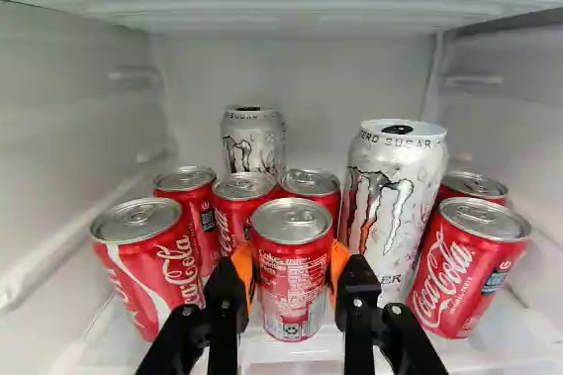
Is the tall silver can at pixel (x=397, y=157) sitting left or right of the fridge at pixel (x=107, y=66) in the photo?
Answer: right
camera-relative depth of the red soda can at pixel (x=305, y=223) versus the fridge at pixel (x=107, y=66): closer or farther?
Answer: closer
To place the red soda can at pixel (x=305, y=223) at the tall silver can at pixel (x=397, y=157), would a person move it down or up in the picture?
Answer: up
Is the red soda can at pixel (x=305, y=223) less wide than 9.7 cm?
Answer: Yes
